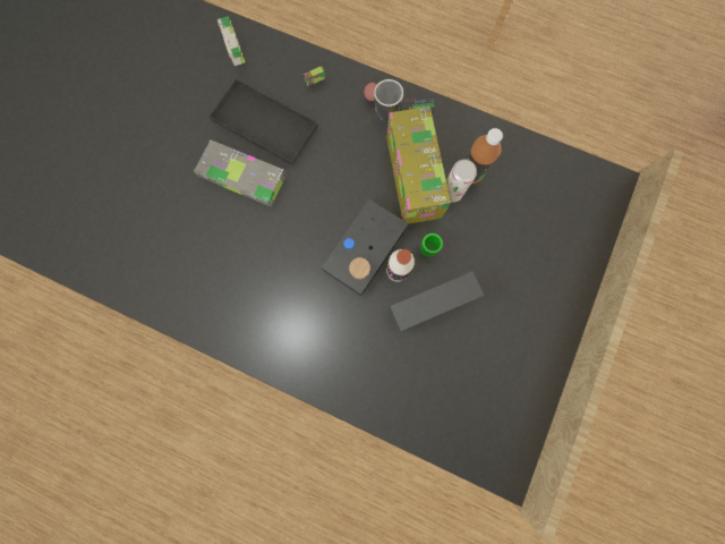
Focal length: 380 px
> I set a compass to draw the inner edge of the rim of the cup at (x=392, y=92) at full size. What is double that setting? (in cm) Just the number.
6.4
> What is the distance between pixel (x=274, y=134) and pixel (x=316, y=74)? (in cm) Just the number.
19.0
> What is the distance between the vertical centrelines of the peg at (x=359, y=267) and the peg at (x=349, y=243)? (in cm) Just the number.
6.4
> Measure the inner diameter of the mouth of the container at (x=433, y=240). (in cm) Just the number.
3.8
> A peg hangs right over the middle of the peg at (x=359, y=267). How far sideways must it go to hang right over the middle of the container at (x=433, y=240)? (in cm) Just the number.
17.9
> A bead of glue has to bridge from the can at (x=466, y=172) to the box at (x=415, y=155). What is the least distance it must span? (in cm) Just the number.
1.4
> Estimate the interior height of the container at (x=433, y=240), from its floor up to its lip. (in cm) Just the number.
5.2
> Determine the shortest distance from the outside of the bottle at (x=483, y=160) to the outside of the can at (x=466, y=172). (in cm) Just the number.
2.0
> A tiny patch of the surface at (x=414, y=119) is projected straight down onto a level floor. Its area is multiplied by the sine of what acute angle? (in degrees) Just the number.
90
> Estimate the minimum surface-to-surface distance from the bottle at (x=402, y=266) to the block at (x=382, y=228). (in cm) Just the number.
1.2
